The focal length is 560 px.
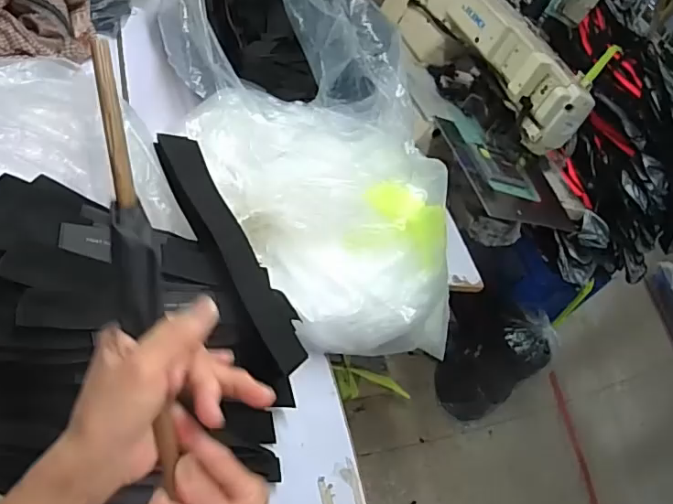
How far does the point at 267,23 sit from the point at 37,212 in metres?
0.605

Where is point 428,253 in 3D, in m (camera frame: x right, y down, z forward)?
(0.124, 0.003, 0.744)

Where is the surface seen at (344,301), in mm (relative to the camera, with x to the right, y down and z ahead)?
(10, 57, 652)

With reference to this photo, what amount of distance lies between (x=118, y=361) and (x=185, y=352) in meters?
0.040

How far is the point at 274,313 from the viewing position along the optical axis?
0.584 m

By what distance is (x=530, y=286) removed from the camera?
1.889 m

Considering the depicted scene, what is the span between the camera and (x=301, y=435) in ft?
2.071

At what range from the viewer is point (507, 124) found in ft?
3.735

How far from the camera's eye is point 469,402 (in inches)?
69.30

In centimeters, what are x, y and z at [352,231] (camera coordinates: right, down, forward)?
(2.0, -2.4, 67.8)

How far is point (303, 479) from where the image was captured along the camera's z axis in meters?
0.598

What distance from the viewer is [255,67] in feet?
2.614

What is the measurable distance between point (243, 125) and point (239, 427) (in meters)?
0.354

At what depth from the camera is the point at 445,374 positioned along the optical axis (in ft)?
5.817

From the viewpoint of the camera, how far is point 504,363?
5.587ft
